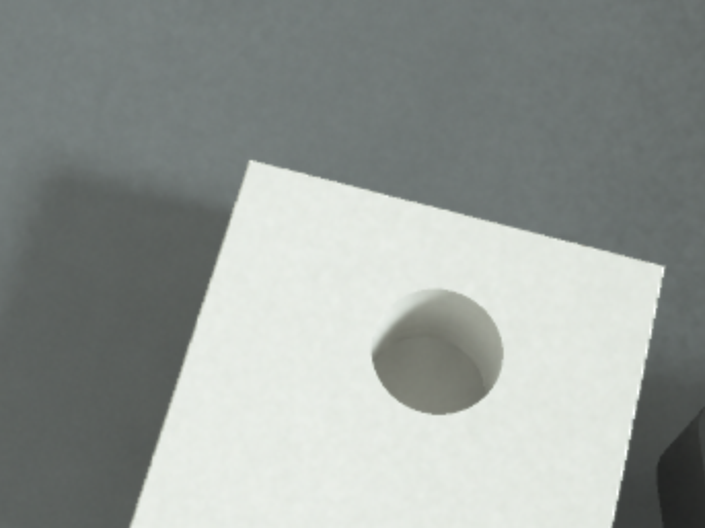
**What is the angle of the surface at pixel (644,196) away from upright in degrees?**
90

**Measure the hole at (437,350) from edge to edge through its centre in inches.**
1

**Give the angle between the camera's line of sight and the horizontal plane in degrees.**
69

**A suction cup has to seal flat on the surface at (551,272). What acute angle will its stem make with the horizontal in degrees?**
90

